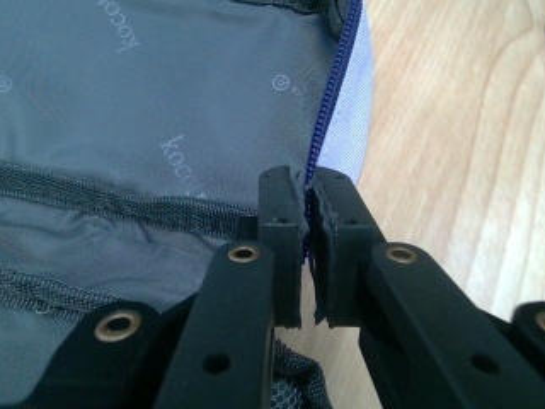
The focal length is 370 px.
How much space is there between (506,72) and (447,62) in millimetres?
29

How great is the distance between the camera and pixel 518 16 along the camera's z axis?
0.180 meters

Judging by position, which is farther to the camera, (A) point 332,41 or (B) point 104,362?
(A) point 332,41

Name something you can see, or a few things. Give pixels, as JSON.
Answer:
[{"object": "purple zip", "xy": [334, 94]}]

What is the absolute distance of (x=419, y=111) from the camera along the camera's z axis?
0.154m

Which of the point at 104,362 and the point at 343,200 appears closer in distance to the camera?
the point at 104,362

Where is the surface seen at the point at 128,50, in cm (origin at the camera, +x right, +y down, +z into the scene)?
(-5.0, -5.4, 12.9)

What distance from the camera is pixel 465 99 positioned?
159 millimetres

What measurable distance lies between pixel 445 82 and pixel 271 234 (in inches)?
4.94

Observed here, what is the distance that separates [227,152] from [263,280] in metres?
0.061

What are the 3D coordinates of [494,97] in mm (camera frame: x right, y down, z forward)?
(98, -47, 161)

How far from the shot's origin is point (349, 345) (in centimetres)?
11.8

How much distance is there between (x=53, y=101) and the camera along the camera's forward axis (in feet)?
0.384

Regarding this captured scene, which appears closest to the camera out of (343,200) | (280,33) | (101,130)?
(343,200)

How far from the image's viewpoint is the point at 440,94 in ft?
0.518

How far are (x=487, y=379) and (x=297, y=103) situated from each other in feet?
0.339

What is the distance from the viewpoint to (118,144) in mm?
115

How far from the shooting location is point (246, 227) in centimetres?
10.3
